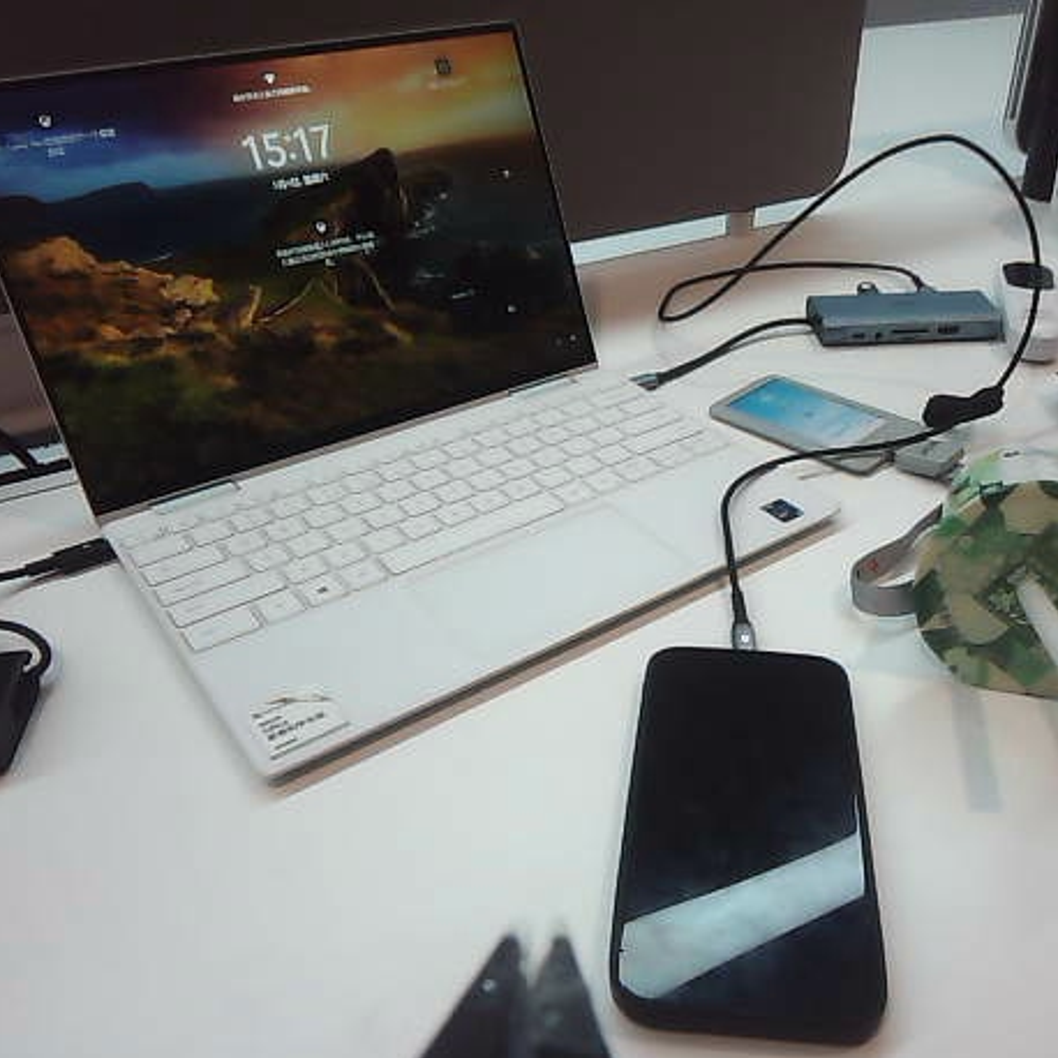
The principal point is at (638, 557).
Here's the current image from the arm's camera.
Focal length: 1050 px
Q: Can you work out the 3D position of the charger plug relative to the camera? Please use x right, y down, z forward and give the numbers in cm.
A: [4.4, 3.2, 44.3]
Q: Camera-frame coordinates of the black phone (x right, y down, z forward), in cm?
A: [3.7, 9.3, 34.8]
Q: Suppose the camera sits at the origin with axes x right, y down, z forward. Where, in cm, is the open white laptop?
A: [-13.3, -3.6, 53.4]
